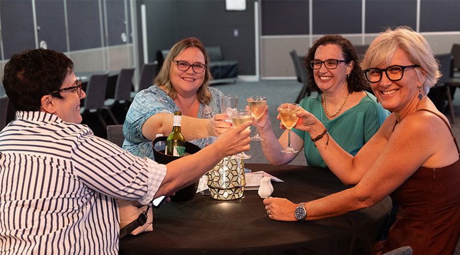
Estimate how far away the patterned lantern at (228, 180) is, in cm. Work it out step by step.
Edges: (226, 156), (226, 200)
Physical size ≈ 18.2 cm
Apparent size = 200 - 156 = 44 px
Focal length ≈ 450 px
Depth = focal length × physical size / apparent size = 450 × 18.2 / 44 = 186.1 cm
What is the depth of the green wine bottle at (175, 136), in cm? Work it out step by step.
Edges: (175, 111), (175, 156)
Physical size ≈ 18.5 cm
Apparent size = 156 - 111 = 45 px
Depth = focal length × physical size / apparent size = 450 × 18.5 / 45 = 185.0 cm
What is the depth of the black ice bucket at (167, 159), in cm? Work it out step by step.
Edges: (185, 141), (185, 201)
Physical size ≈ 24.6 cm
Apparent size = 201 - 141 = 60 px
Depth = focal length × physical size / apparent size = 450 × 24.6 / 60 = 184.5 cm
